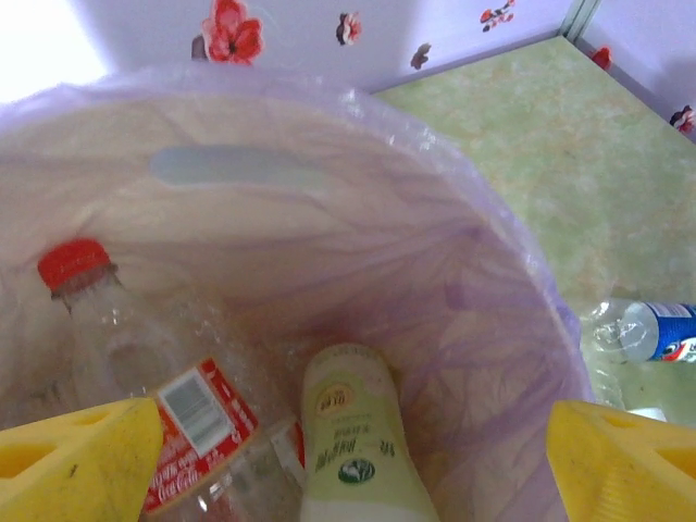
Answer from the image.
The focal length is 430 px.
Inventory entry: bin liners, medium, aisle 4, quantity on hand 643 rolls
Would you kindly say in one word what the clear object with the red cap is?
Bottle
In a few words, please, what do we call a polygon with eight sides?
An octagon
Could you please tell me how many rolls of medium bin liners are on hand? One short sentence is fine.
There are 643 rolls on hand.
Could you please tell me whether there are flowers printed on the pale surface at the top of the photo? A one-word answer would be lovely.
Yes
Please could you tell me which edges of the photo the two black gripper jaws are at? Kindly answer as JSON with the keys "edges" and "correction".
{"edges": ["left", "right"], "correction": "The gripper jaws are yellow, not black."}
I want to know the distance between the gripper fingertips and the red-capped bottle near [82, 285].
16.7 centimetres
